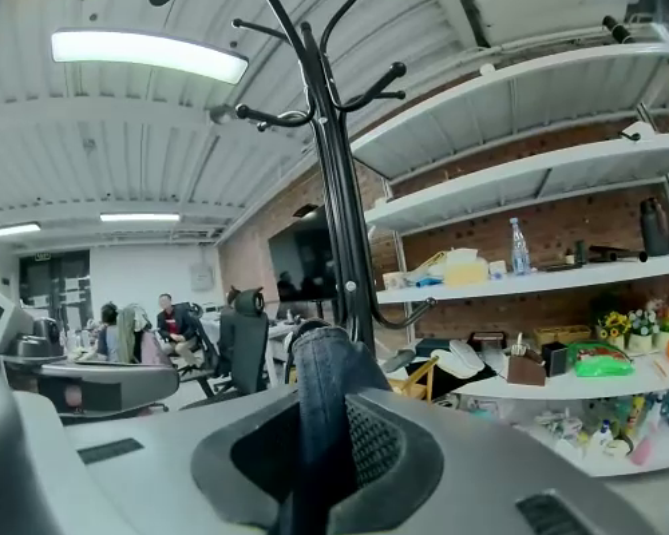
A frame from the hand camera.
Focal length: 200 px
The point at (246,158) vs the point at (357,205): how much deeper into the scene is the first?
Approx. 6.8 feet.
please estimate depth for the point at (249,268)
Approx. 10.8 feet.
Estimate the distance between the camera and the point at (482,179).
Approx. 2.1 feet.
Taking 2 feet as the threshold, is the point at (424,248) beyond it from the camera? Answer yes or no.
Yes.
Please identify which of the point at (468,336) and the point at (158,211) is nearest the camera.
The point at (468,336).
